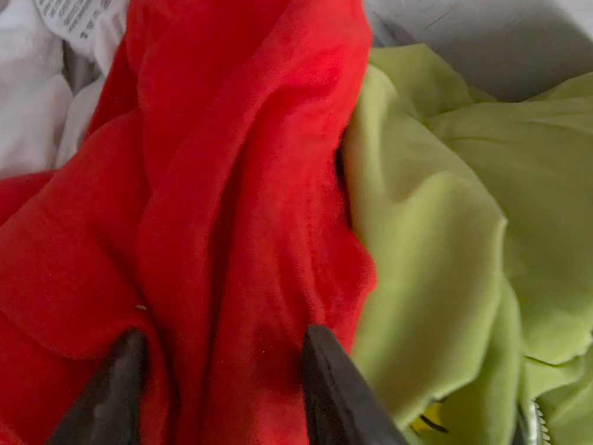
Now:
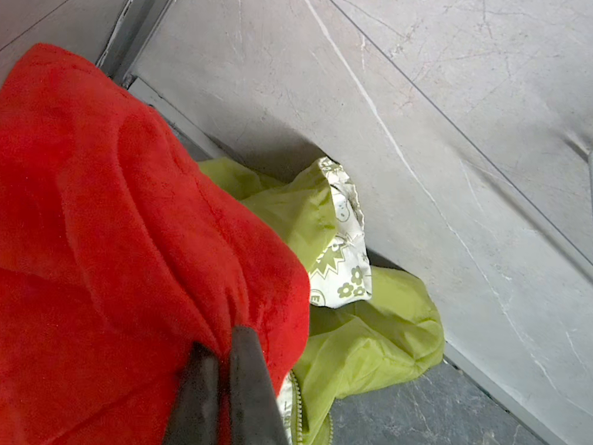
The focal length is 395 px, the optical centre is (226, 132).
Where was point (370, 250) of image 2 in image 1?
out of view
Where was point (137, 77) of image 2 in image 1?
out of view
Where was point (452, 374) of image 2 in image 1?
out of view
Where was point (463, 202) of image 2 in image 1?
out of view
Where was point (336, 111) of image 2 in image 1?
out of view
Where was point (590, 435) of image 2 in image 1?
out of view
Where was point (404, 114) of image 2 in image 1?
out of view
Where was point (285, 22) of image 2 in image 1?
out of view
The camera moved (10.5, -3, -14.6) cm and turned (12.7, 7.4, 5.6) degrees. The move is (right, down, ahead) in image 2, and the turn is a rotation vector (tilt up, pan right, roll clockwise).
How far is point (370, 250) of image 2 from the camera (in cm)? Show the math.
Match in image 1: out of view, so can't triangulate
Depth ≈ 53.0 cm
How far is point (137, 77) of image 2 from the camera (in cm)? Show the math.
Match in image 1: out of view, so can't triangulate
Depth ≈ 49.7 cm
